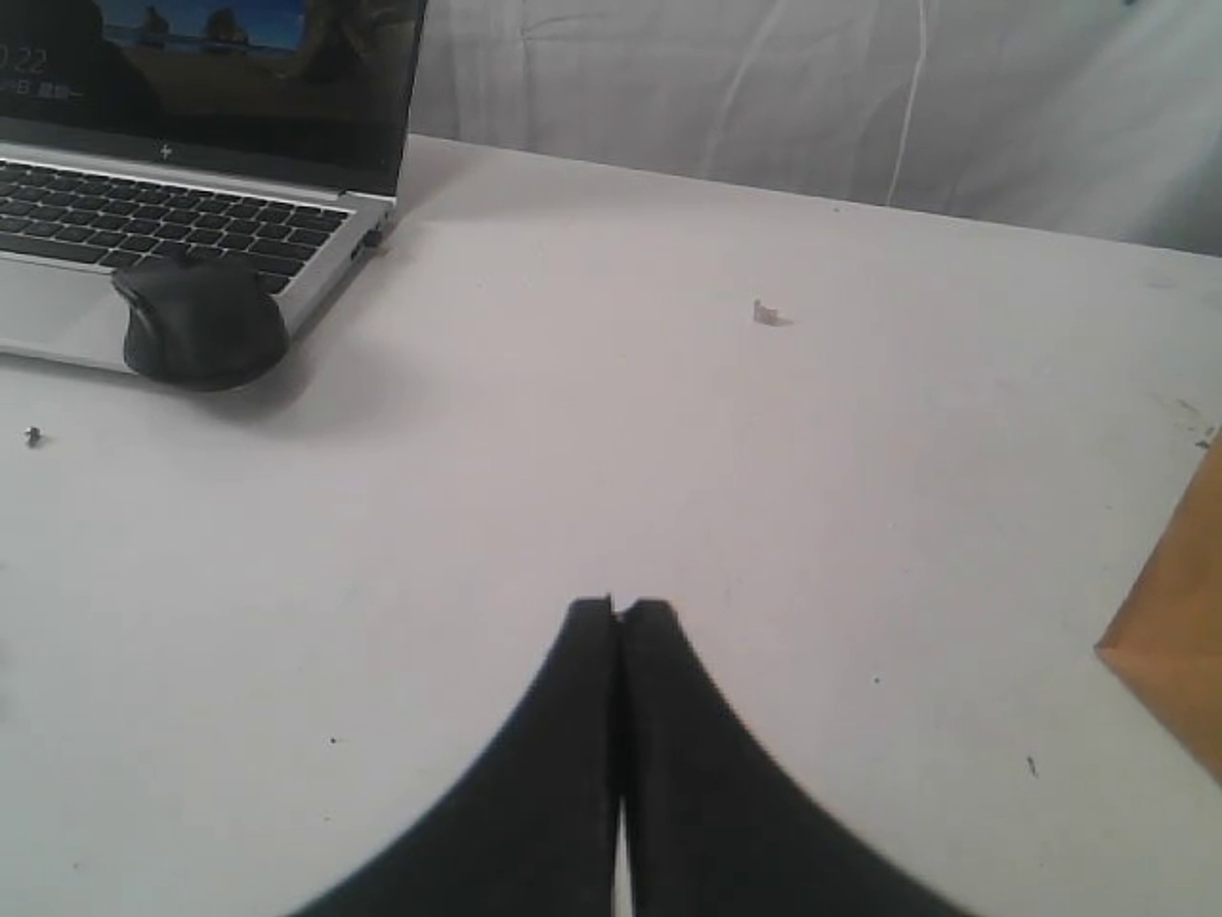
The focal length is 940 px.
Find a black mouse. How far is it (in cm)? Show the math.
Pixel: (205, 329)
Edges: (192, 258), (212, 390)
Size in pixels = sqrt((212 - 192)^2 + (390 - 258)^2) = 134 px
Physical size ≈ 6.1 cm
Distance from the camera = focal length * physical size / size in pixels = 940 * 6.1 / 134 = 42.8 cm
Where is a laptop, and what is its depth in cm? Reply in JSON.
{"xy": [222, 128], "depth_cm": 57.6}
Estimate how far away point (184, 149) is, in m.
0.580
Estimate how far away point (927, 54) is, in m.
0.691
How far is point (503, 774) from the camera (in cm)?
7.8
